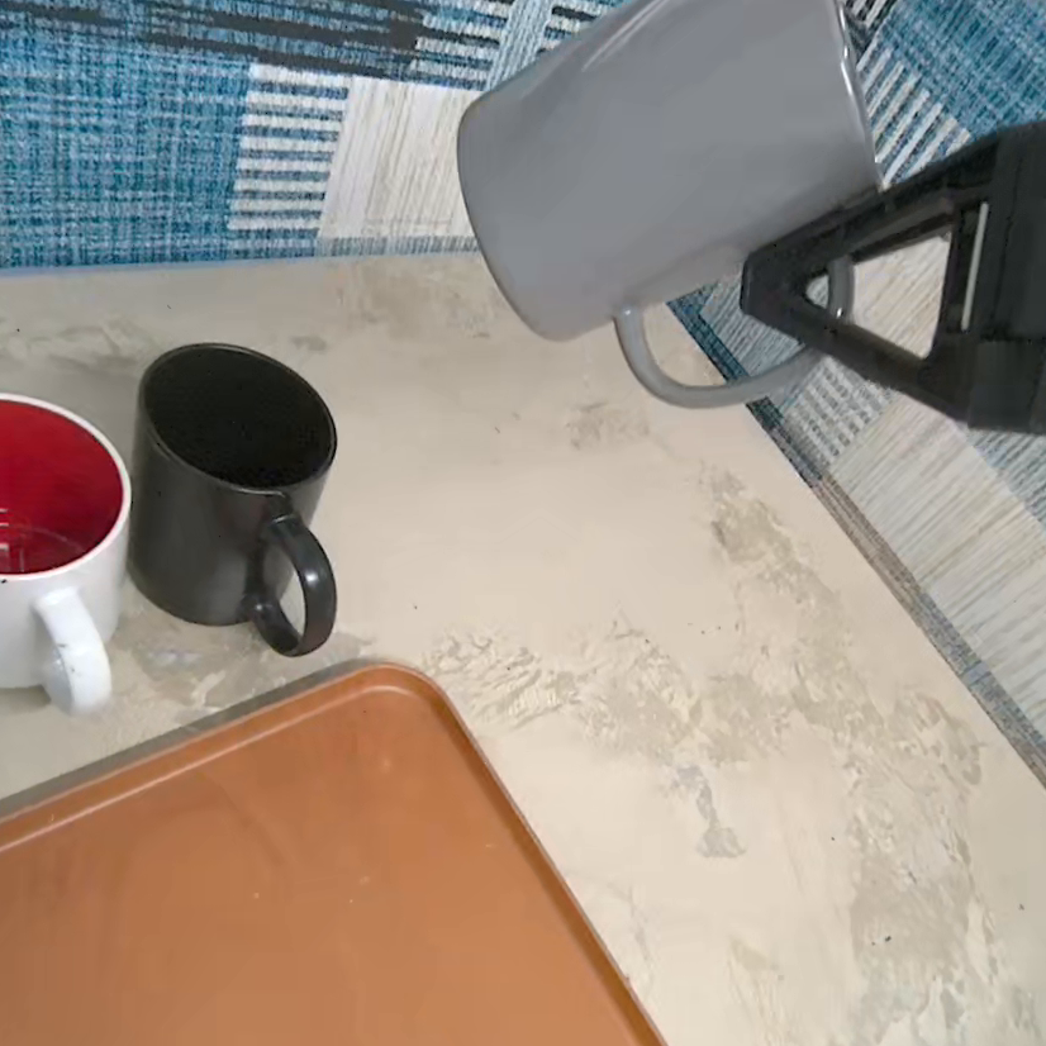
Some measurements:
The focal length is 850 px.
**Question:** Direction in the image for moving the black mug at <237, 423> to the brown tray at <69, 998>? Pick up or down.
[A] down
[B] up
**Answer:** [A] down

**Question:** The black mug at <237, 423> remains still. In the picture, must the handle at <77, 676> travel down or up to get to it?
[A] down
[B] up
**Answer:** [B] up

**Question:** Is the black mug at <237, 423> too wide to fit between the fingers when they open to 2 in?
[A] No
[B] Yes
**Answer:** [B] Yes

